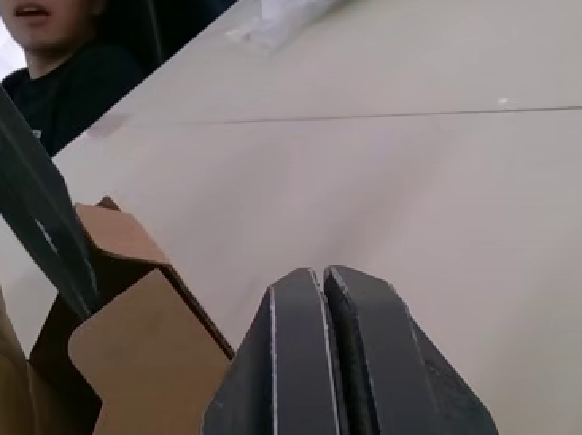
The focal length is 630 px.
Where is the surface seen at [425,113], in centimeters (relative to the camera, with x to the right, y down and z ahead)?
(7.6, -6.0, 36.7)

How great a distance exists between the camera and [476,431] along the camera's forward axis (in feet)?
0.21

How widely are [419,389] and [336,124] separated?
35.8 cm

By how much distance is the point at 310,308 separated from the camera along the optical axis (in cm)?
7.9

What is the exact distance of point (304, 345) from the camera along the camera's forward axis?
0.07 m

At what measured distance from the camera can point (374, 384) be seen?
6.6cm

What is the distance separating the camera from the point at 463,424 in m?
0.07

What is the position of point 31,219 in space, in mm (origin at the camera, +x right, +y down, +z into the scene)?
(-70, 1, 164)

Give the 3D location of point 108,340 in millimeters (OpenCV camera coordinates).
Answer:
(-40, 27, 134)

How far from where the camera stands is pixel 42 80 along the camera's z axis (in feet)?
3.23

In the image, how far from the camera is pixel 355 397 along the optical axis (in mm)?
66

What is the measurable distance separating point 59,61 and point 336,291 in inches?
40.28

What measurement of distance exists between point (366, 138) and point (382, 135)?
0.01 metres

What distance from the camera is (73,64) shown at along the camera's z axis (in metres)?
0.97

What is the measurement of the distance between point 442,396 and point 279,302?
0.079 feet

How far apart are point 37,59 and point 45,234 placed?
0.94 meters

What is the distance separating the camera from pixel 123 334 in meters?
0.14
